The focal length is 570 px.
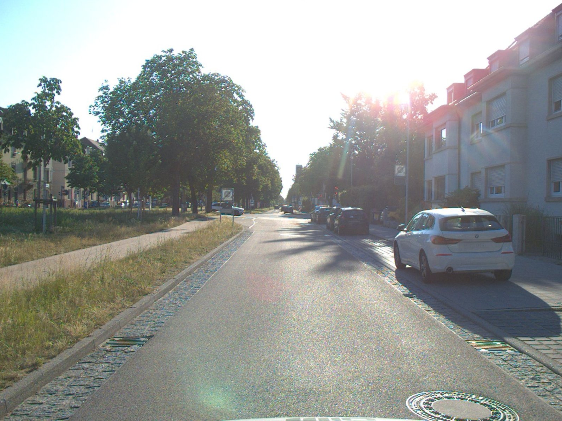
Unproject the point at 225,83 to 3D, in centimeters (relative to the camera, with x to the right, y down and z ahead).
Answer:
(-386, -840, 3945)

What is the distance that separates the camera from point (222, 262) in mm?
14446

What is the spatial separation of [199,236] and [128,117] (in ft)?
71.3

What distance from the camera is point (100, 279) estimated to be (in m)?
9.10

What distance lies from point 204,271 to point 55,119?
33.0ft

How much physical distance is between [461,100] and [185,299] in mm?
26444

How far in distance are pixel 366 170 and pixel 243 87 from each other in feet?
89.8

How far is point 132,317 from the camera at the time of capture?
7730 millimetres

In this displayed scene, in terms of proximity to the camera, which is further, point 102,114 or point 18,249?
point 102,114

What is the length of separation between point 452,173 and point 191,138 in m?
17.5

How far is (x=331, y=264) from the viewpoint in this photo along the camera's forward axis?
14.4 m

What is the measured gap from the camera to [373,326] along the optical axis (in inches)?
283

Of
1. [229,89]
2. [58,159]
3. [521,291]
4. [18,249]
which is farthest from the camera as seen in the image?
[229,89]

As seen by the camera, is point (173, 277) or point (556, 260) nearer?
point (173, 277)

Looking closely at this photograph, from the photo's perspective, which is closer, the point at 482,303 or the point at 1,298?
the point at 1,298

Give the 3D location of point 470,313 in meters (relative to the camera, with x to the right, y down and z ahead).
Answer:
(2.80, 1.45, 8.29)

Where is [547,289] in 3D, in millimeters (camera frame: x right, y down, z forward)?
(4769, 1354, 9994)

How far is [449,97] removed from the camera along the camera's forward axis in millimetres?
38376

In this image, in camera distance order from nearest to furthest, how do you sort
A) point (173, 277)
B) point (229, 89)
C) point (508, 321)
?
point (508, 321), point (173, 277), point (229, 89)

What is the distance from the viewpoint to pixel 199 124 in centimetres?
3855

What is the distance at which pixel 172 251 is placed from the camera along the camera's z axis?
1617cm

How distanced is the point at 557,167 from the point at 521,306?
14.9m

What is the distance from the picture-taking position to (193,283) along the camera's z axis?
35.7 feet
